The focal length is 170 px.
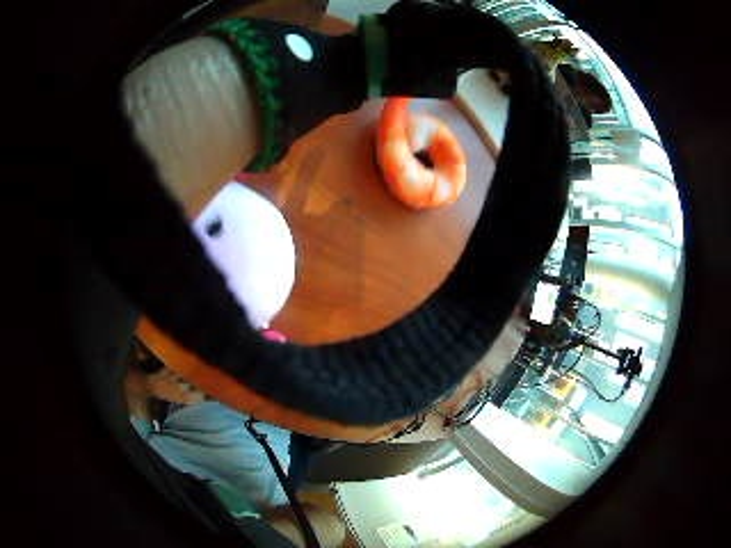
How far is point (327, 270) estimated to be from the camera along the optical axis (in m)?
0.180

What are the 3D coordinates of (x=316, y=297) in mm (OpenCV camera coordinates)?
(-59, 37, 181)

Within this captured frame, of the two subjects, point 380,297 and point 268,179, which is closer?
point 268,179

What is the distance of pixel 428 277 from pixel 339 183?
16.2 cm

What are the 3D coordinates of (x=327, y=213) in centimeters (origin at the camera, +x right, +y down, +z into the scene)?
(-4.4, -5.2, 17.0)

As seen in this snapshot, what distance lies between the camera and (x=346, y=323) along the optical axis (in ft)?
0.651

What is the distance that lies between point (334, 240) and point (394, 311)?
0.384 feet

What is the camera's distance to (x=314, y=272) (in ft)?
0.577

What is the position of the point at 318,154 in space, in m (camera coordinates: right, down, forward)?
(-0.054, -0.113, 0.154)

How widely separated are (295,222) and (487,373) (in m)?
0.569

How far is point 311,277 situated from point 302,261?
1.9 centimetres

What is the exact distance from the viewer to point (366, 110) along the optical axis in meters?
0.160

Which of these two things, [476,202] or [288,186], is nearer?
[288,186]

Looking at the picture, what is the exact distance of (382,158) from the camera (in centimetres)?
15.5

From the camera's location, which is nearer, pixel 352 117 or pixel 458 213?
pixel 352 117

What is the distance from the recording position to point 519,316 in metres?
0.374

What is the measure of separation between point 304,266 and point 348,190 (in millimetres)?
91

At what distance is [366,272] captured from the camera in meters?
0.196

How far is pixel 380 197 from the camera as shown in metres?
0.186

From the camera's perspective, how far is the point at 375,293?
0.669ft

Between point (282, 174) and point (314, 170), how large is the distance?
0.033 metres
